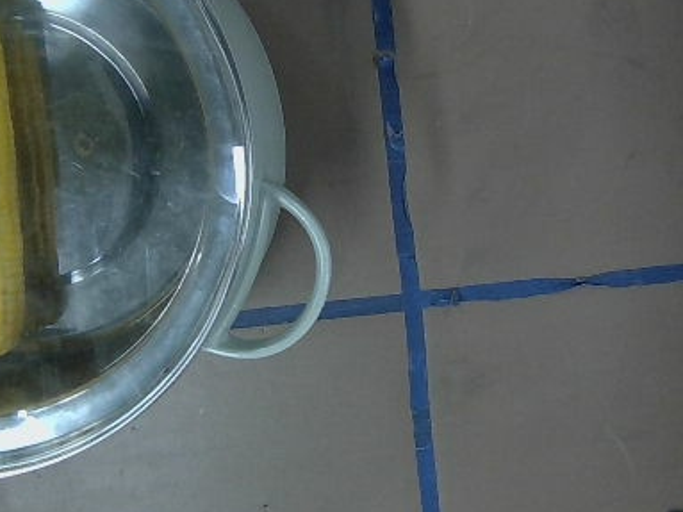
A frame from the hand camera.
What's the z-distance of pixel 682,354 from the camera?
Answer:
45.3 centimetres
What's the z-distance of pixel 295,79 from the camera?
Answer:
42.9 centimetres
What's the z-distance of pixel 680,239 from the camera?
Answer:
44.2 centimetres
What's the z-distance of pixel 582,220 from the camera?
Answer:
44.1 centimetres
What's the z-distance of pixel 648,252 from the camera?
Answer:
44.3 centimetres
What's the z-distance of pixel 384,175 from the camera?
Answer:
43.7 centimetres
